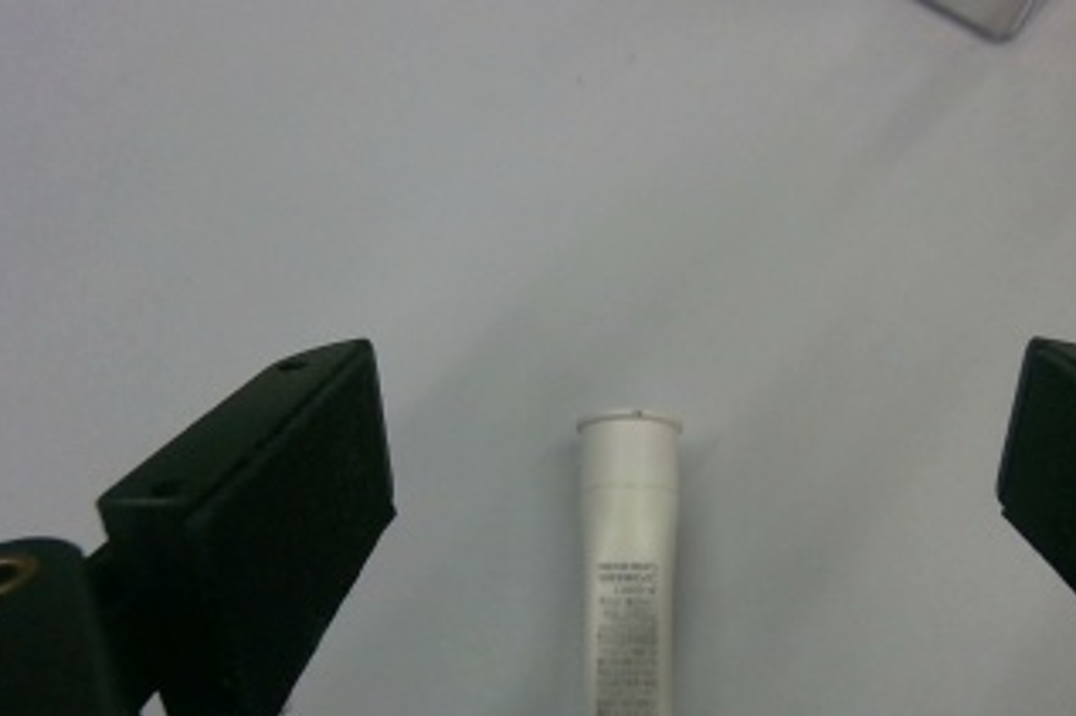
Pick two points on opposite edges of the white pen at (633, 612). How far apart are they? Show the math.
True size ≈ 2.0 cm
Endpoints: (585, 612), (673, 612)
Apparent size = 673 - 585 = 88 px
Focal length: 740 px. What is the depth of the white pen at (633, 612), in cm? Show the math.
Depth = focal length · true size / apparent size = 740 · 2.0 / 88 = 16.8 cm
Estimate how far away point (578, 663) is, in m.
0.18
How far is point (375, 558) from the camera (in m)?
0.19
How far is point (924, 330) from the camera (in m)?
0.21
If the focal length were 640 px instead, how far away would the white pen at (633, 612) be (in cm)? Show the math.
Depth = focal length · true size / apparent size = 640 · 2.0 / 88 = 14.5 cm
